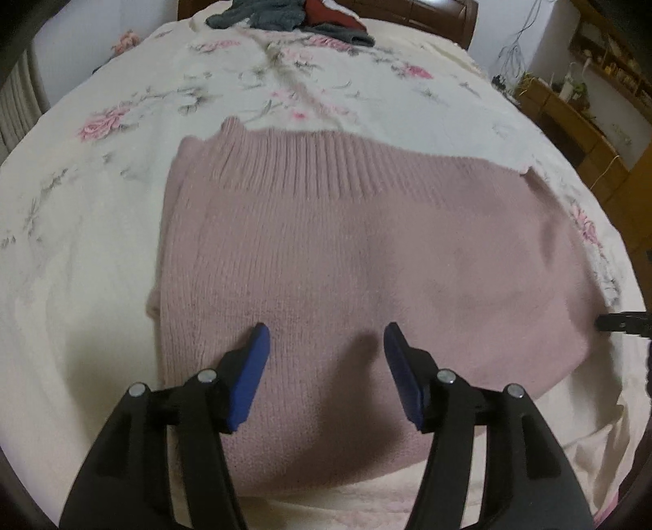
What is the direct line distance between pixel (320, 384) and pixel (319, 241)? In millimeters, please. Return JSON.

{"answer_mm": 84}

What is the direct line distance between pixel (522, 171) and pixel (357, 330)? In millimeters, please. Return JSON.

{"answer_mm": 422}

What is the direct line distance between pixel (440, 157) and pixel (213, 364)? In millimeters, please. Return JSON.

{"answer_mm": 283}

